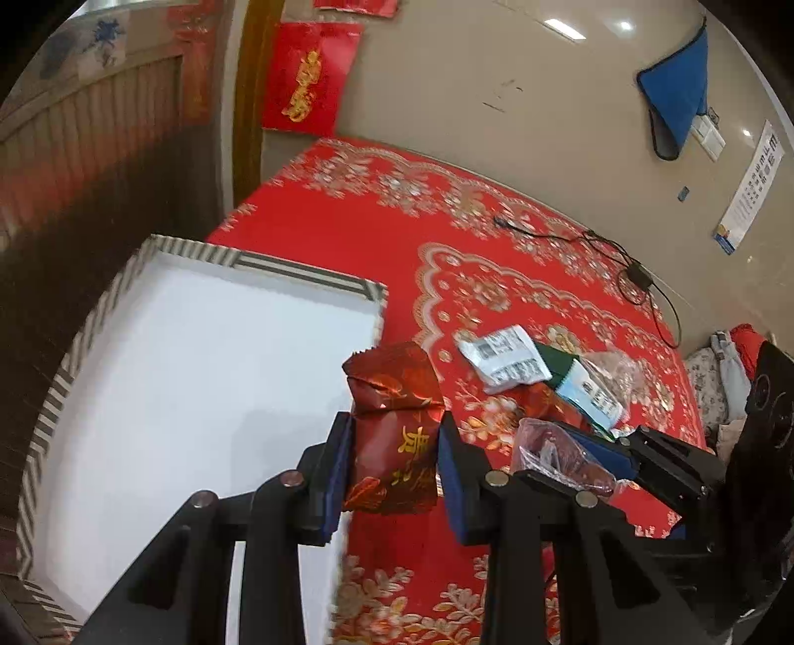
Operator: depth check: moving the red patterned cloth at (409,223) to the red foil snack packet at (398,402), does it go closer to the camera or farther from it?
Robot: closer
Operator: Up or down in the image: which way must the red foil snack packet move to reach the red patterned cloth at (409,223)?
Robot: up
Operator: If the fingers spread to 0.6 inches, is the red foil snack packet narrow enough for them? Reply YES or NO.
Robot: NO
